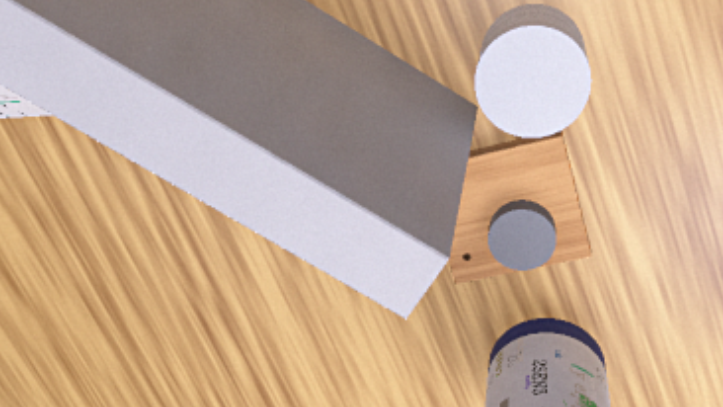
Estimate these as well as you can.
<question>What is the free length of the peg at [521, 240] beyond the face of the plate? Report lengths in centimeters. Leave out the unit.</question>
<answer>1.2</answer>
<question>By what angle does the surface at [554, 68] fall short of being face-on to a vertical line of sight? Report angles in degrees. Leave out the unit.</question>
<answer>0</answer>
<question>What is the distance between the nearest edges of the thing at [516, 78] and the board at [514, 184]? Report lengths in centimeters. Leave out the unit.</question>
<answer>1.4</answer>
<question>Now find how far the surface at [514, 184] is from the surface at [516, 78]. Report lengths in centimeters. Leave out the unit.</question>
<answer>7.2</answer>
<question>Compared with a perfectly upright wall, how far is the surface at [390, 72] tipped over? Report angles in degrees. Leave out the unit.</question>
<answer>0</answer>
